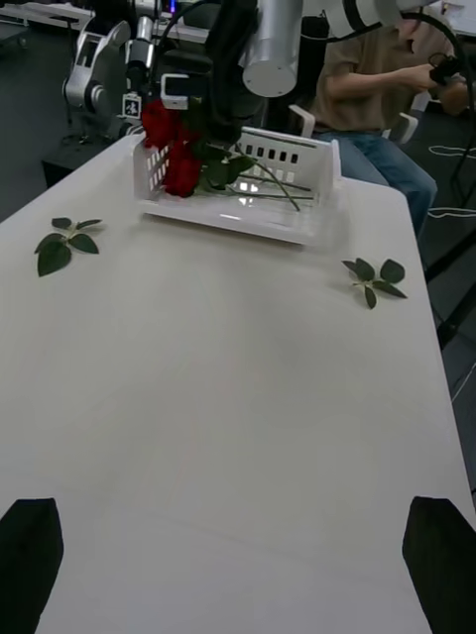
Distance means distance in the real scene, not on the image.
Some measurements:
Q1. Length of the straight line joining the point at x=240, y=500 and the point at x=169, y=174? Round it.
A1. 61cm.

Q2. What's the distance to the point at x=450, y=121 from the camera position? Round it.
A2. 454cm.

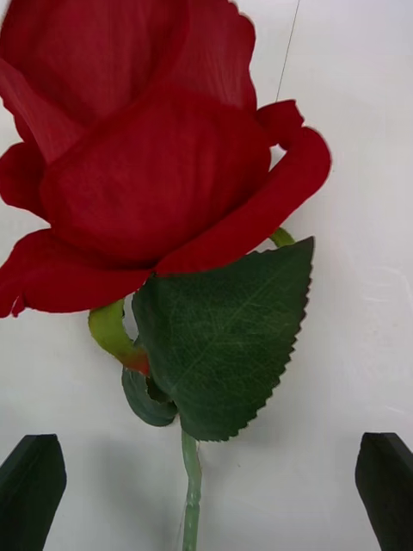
Q3. Length of the straight line joining the point at x=119, y=527 and the point at x=237, y=479? Round it.
A3. 6cm.

Q4. What's the distance to the point at x=119, y=527 from the camera position? Round it.
A4. 15cm.

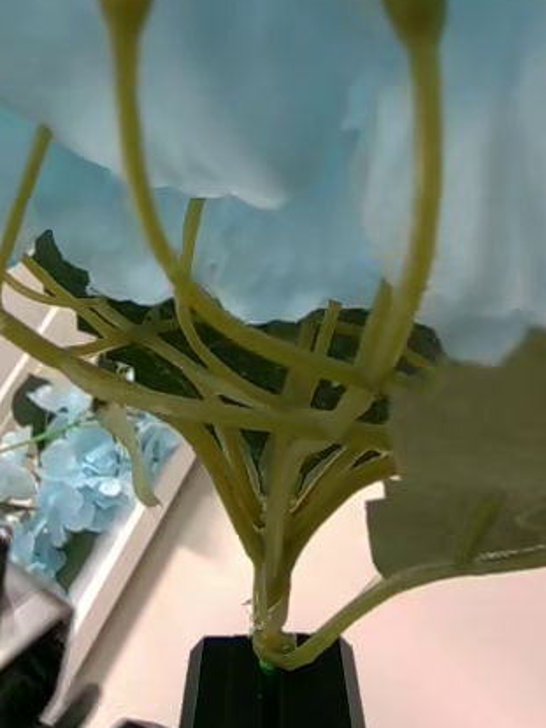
Q5. Length of the straight line joining the point at x=34, y=465 and the point at x=106, y=569? Round it.
A5. 14cm.

Q6. What's the distance to the point at x=492, y=600 from the camera position? Round it.
A6. 39cm.

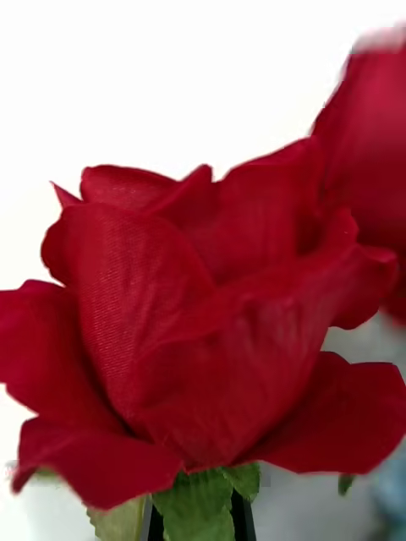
Q7. Length of the straight line joining the point at x=359, y=489 and the point at x=348, y=19? Round it.
A7. 21cm.

Q8. What's the distance to the point at x=219, y=90 from the camera position? Round it.
A8. 16cm.

